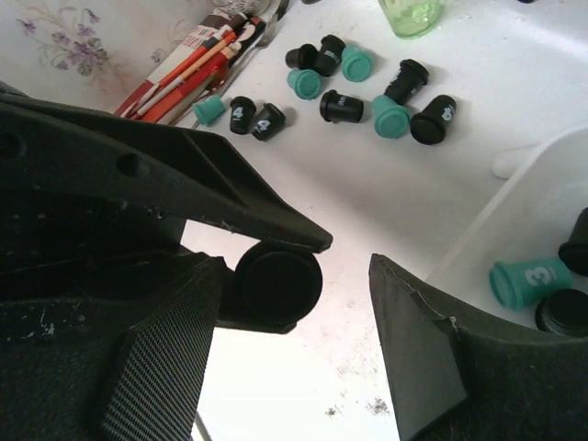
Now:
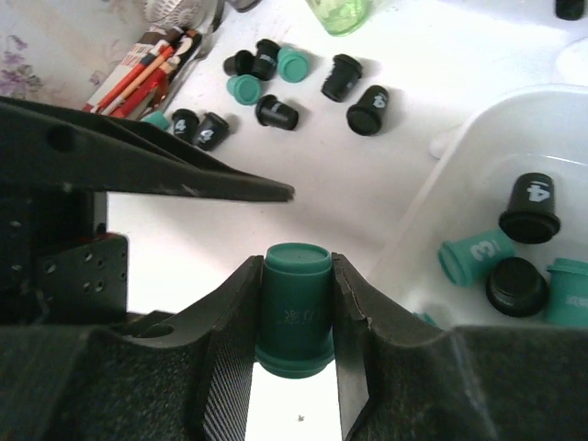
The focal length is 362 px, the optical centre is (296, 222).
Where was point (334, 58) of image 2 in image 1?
[401, 63]
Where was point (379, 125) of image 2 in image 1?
[443, 136]
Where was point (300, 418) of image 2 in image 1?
[331, 412]
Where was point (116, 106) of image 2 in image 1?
[175, 85]
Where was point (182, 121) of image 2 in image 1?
[240, 109]
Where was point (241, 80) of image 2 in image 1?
[302, 74]
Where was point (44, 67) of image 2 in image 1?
[111, 42]
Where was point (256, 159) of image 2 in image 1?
[311, 155]
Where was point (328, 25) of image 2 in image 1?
[397, 26]
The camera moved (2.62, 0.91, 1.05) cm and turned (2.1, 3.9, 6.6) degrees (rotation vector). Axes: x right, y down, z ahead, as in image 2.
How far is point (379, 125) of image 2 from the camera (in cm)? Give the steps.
Same point in image 1: (443, 136)
Lens distortion: small
Corrected for the turn = (443, 136) rotated by (-2.1, -3.9, -6.6) degrees = (404, 137)
Shift in x = 404 - 379 = 25 px
Pixels from centre = 404 - 296 = 108 px
Depth = (focal length * move right - pixels from centre * move ahead) / shift = (362 * 2.62 - 108 * 1.05) / 25 = (948.44 - 113.4) / 25 = 835.04 / 25 = 33.4 cm
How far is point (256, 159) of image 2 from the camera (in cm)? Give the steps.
Same point in image 1: (311, 155)
Lens distortion: small
Corrected for the turn = (311, 155) rotated by (-2.1, -3.9, -6.6) degrees = (279, 169)
Shift in x = 279 - 256 = 23 px
Pixels from centre = 279 - 296 = -17 px
Depth = (focal length * move right - pixels from centre * move ahead) / shift = (362 * 2.62 - (-17) * 1.05) / 23 = (948.44 - (-17.85)) / 23 = 966.29 / 23 = 42.0 cm
